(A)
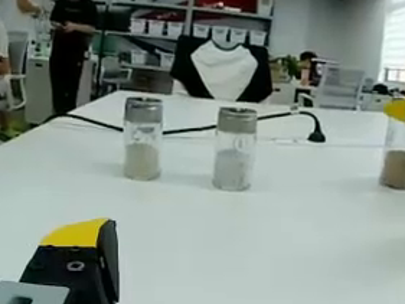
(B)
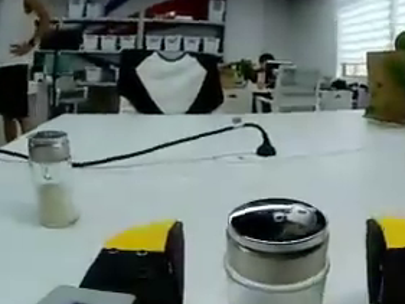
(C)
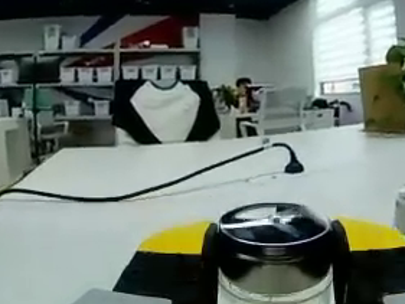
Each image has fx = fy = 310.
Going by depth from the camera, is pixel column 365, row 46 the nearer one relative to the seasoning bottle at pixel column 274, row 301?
No.
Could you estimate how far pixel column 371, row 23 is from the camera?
278.5 cm.
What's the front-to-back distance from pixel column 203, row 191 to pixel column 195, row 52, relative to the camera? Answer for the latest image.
435.5 cm.
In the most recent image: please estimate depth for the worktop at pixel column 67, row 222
35.6 cm.
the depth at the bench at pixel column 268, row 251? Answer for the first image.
22.2 cm.
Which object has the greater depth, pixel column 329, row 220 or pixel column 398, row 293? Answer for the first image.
Pixel column 329, row 220.
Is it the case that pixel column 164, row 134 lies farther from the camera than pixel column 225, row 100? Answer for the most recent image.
No.
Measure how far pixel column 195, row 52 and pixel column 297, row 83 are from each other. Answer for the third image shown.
176.3 cm.
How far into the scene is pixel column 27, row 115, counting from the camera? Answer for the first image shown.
297.0 cm.
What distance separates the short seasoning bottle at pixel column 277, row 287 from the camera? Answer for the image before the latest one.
10.9 cm.
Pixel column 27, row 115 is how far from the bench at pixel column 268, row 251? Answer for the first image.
342.6 cm.
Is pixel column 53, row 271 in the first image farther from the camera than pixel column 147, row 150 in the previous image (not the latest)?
No.
